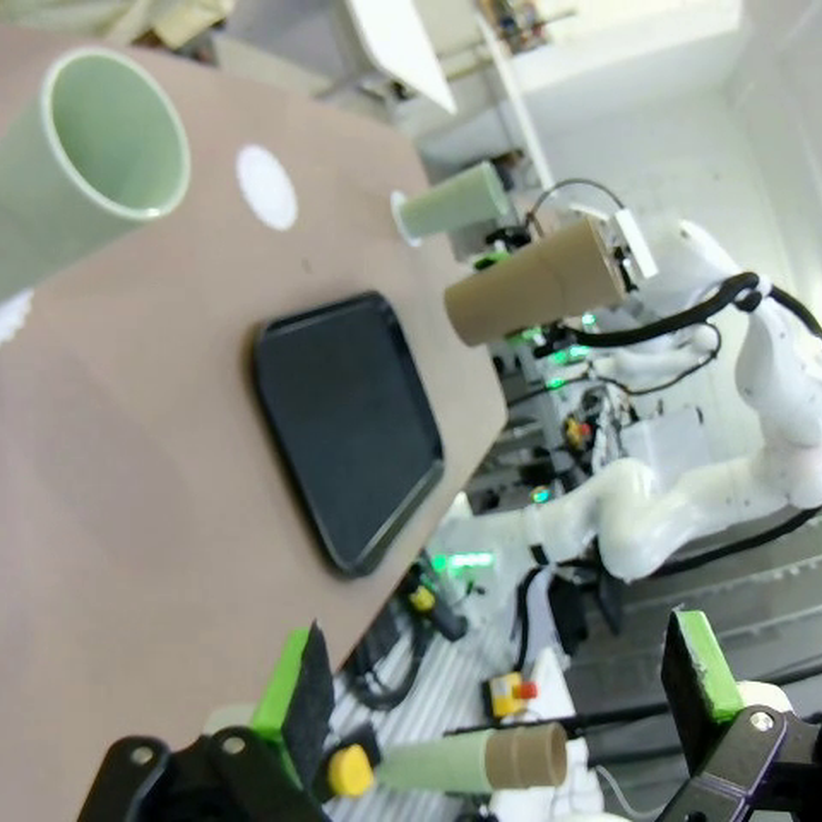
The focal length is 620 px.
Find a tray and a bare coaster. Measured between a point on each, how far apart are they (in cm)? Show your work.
Tray: pixel (348, 428), depth ≈ 65.2 cm
Bare coaster: pixel (266, 185), depth ≈ 61.7 cm
Difference in the image plane ≈ 27.6 cm
Depth difference = 65.2 - 61.7 = 3.5 cm
Distance = √(difference in the image plane² + depth difference²) = √(27.6² + 3.5²) = 27.8 cm
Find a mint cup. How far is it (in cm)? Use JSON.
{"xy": [62, 180], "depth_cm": 19.5}
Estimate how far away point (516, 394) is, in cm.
243.8
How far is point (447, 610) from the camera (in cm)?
99.2
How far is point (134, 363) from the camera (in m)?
0.40
